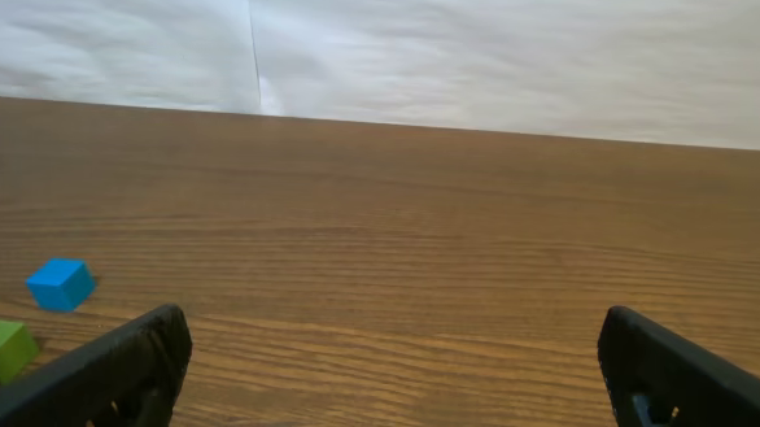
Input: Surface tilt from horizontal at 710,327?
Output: 0°
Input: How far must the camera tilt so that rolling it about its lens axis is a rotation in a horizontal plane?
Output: 55°
